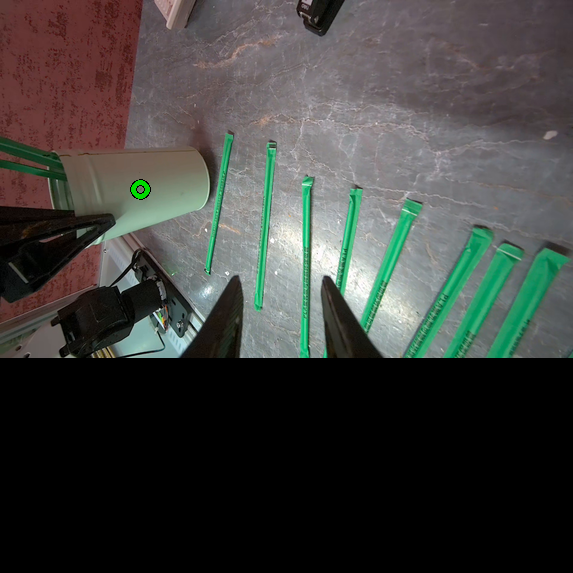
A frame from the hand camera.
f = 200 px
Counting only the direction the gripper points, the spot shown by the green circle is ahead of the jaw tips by 14.8 cm.
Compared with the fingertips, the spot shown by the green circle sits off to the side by 17.6 cm left.
